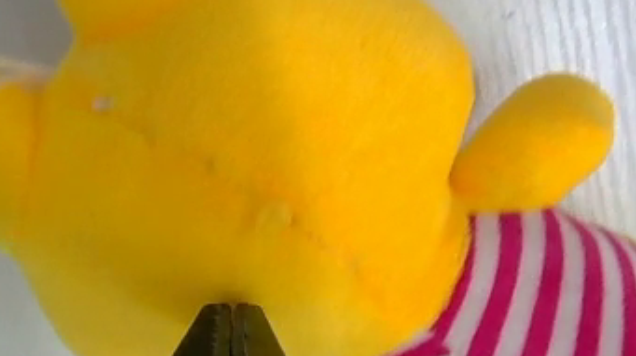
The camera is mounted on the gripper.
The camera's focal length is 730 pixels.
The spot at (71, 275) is 3.0 inches above the table.
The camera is 8.7 inches above the table.
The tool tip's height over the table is 3.3 inches.
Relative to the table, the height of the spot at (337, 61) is 2.8 inches.
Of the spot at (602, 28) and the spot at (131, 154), the spot at (131, 154) is higher.
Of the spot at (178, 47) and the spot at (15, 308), the spot at (15, 308) is lower.
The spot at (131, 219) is 3.1 inches above the table.
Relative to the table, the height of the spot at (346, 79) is 2.8 inches.
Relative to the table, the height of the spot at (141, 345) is 3.2 inches.
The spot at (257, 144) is 3.1 inches above the table.
